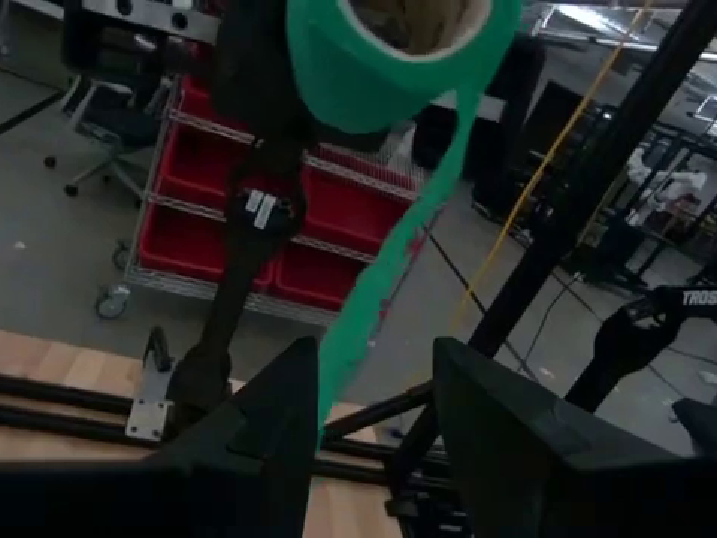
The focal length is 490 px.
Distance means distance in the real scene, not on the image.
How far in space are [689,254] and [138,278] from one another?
5124 millimetres

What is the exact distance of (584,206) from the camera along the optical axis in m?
0.62

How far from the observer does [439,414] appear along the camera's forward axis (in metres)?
0.10

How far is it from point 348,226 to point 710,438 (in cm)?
186.0

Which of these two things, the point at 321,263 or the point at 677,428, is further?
the point at 677,428

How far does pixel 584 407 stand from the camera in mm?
885

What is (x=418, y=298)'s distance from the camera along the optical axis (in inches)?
138.59

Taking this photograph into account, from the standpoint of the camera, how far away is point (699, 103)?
4593mm

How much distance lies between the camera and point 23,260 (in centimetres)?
209.0

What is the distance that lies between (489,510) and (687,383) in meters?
4.62

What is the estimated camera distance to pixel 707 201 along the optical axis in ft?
15.53

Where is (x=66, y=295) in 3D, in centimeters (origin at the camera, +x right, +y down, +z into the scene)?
(-126.4, 11.3, 201.7)

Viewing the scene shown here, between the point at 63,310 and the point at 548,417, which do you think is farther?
the point at 63,310

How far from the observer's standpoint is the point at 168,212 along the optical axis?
6.702 feet

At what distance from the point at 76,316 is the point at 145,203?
54.7 centimetres

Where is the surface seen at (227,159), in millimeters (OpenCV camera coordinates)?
(-557, -467, 2031)

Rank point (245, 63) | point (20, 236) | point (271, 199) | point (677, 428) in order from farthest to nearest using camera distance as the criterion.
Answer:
point (677, 428) → point (20, 236) → point (271, 199) → point (245, 63)

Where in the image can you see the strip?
(375, 284)
